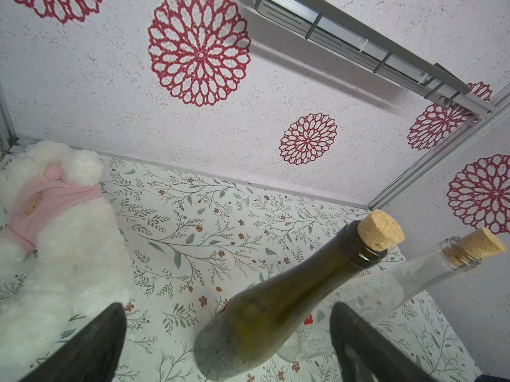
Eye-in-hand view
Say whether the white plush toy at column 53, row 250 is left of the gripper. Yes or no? Yes
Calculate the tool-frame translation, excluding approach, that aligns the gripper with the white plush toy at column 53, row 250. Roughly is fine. 24 cm to the left, then 11 cm down
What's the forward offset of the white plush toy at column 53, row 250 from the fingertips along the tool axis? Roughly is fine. Approx. 16 cm
